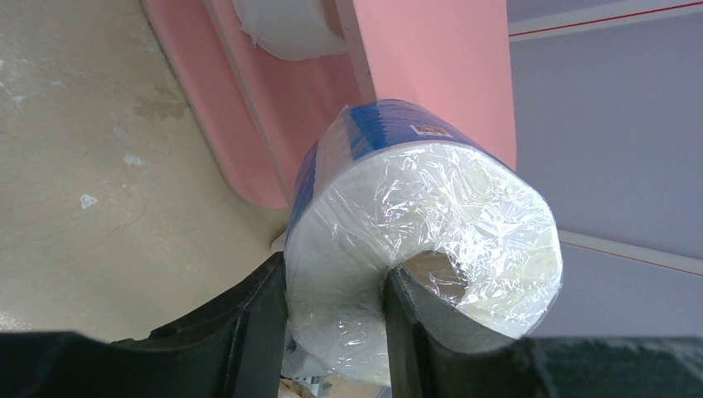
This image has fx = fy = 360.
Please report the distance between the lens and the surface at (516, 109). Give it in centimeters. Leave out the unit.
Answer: 58
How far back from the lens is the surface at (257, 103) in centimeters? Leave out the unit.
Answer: 35
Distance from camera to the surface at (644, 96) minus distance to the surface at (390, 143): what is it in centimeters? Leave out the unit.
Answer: 32
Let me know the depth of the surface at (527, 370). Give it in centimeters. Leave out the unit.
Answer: 3
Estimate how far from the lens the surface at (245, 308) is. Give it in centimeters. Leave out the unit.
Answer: 9
